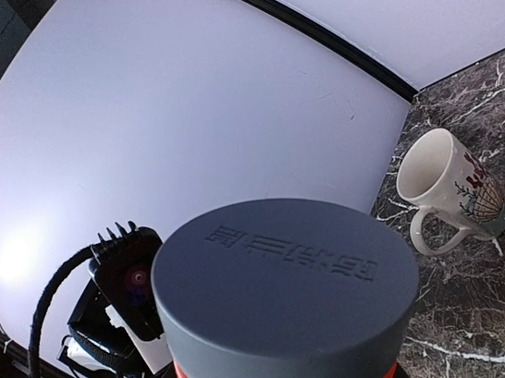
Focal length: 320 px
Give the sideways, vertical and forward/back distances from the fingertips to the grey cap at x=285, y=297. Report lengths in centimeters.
right: 0.0 cm; up: 4.3 cm; back: 1.7 cm

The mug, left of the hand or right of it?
right

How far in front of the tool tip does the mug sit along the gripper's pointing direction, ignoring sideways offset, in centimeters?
20.4 cm

